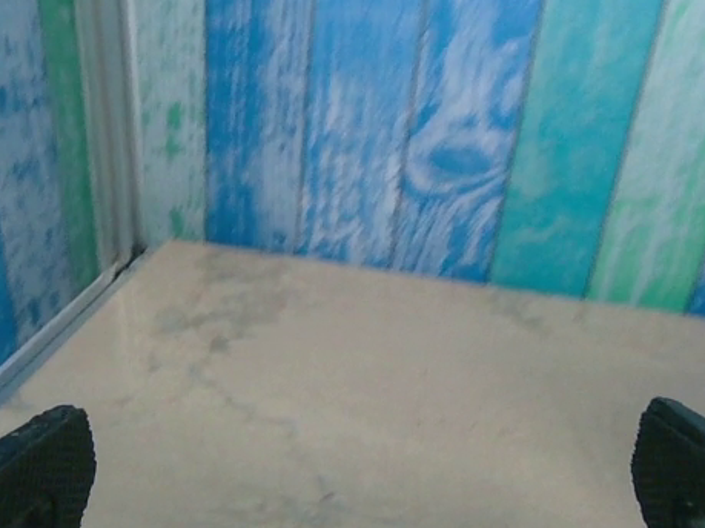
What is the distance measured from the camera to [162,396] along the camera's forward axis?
403mm

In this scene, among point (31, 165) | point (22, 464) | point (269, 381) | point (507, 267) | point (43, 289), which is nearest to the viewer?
point (22, 464)

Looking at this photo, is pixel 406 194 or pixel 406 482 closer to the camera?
pixel 406 482

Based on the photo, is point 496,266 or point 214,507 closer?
point 214,507

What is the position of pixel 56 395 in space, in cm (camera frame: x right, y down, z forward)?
(-19.2, 8.5, 39.4)

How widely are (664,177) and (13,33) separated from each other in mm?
536

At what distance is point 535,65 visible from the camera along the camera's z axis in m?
0.494

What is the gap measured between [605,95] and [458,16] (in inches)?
5.60

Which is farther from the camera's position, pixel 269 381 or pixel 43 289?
pixel 43 289

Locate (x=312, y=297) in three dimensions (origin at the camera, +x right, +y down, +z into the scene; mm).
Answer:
(-35, 28, 525)

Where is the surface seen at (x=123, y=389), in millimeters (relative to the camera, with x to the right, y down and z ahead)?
(-153, 83, 406)

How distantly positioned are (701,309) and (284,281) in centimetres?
39.3

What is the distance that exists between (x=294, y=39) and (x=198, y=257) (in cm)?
21.9

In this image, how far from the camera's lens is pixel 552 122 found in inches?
20.18

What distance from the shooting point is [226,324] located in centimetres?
47.8

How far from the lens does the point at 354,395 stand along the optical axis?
420 millimetres

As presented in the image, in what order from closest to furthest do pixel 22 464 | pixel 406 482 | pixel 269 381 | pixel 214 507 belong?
pixel 22 464
pixel 214 507
pixel 406 482
pixel 269 381

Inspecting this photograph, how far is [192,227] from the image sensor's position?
610mm

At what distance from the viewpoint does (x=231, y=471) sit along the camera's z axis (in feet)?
1.160

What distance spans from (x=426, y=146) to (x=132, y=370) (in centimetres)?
30.7

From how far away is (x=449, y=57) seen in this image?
1.647 feet

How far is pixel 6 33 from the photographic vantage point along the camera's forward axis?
41.4 cm

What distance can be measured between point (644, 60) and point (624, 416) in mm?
285
